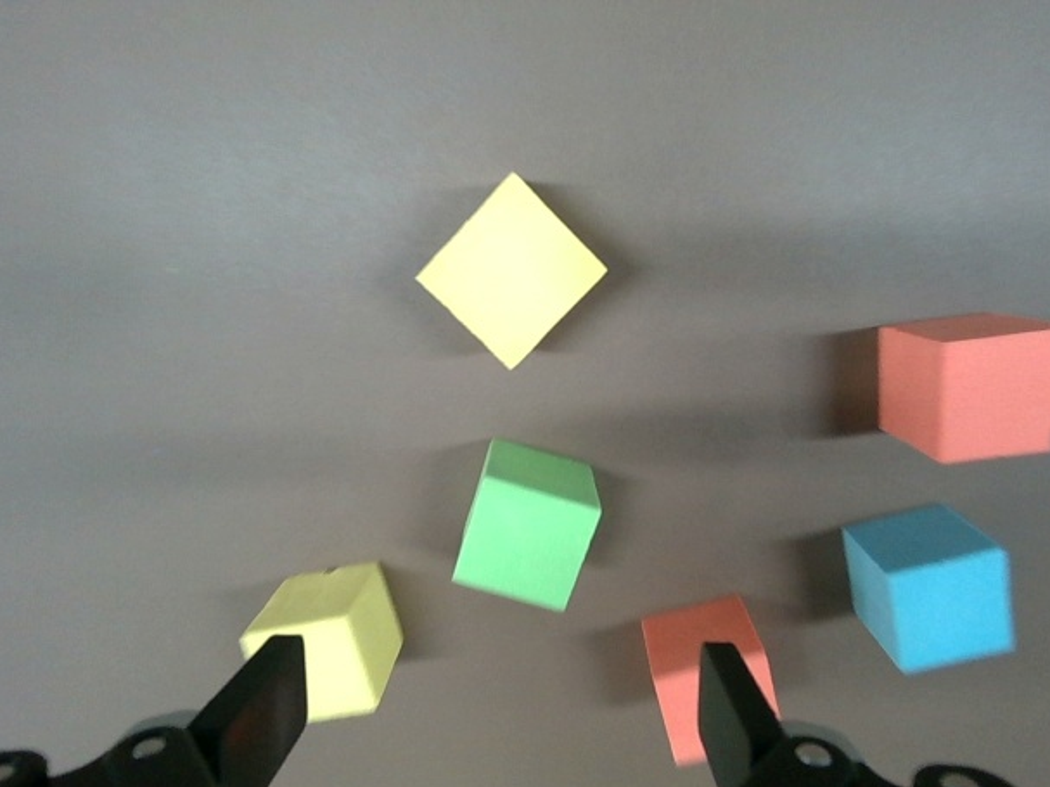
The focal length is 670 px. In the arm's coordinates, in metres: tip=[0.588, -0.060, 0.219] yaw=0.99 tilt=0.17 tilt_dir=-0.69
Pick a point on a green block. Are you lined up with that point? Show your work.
Green block: pixel (533, 518)
Where the gripper would land: (534, 431)
Error right in the image ≈ 0.001 m
Error up in the image ≈ -0.028 m
Image right, in the arm's axes = (cos(yaw), sin(yaw)) = (cos(0.99), sin(0.99)) = (0.549, 0.836)
Image up, in the arm's axes = (-sin(yaw), cos(yaw)) = (-0.836, 0.549)
Move = error right × image right + error up × image up = 0.001 × (0.549, 0.836) + (-0.028) × (-0.836, 0.549) = (0.024, -0.015) m
New position = tip + move = (0.588, -0.060) + (0.024, -0.015) = (0.612, -0.075) m
Length of the move = √(0.024² + (-0.015)²) = 0.028 m
Lined up (within 0.02 m)? 0.028 ≥ 0.02, so no
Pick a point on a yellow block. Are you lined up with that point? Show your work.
Yellow block: pixel (514, 268)
Where the gripper would land: (534, 431)
Error right in the image ≈ -0.005 m
Error up in the image ≈ 0.093 m
Image right, in the arm's axes = (cos(yaw), sin(yaw)) = (cos(0.99), sin(0.99)) = (0.549, 0.836)
Image up, in the arm's axes = (-sin(yaw), cos(yaw)) = (-0.836, 0.549)
Move = error right × image right + error up × image up = -0.005 × (0.549, 0.836) + 0.093 × (-0.836, 0.549) = (-0.080, 0.047) m
New position = tip + move = (0.588, -0.060) + (-0.080, 0.047) = (0.508, -0.013) m
Length of the move = √((-0.080)² + 0.047²) = 0.093 m
Lined up (within 0.02 m)? 0.093 ≥ 0.02, so no
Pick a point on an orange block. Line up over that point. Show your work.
Orange block: pixel (675, 635)
Where the gripper would land: (534, 431)
Error right in the image ≈ 0.081 m
Error up in the image ≈ -0.119 m
Image right, in the arm's axes = (cos(yaw), sin(yaw)) = (cos(0.99), sin(0.99)) = (0.549, 0.836)
Image up, in the arm's axes = (-sin(yaw), cos(yaw)) = (-0.836, 0.549)
Move = error right × image right + error up × image up = 0.081 × (0.549, 0.836) + (-0.119) × (-0.836, 0.549) = (0.144, 0.002) m
New position = tip + move = (0.588, -0.060) + (0.144, 0.002) = (0.732, -0.058) m
Length of the move = √(0.144² + 0.002²) = 0.144 m
Lined up already (within 0.02 m)? 0.144 ≥ 0.02, so no
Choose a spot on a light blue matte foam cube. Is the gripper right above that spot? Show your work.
Light blue matte foam cube: pixel (929, 575)
Where the gripper would land: (534, 431)
Error right in the image ≈ 0.203 m
Error up in the image ≈ -0.064 m
Image right, in the arm's axes = (cos(yaw), sin(yaw)) = (cos(0.99), sin(0.99)) = (0.549, 0.836)
Image up, in the arm's axes = (-sin(yaw), cos(yaw)) = (-0.836, 0.549)
Move = error right × image right + error up × image up = 0.203 × (0.549, 0.836) + (-0.064) × (-0.836, 0.549) = (0.165, 0.135) m
New position = tip + move = (0.588, -0.060) + (0.165, 0.135) = (0.753, 0.075) m
Length of the move = √(0.165² + 0.135²) = 0.213 m
Lined up (within 0.02 m)? 0.213 ≥ 0.02, so no
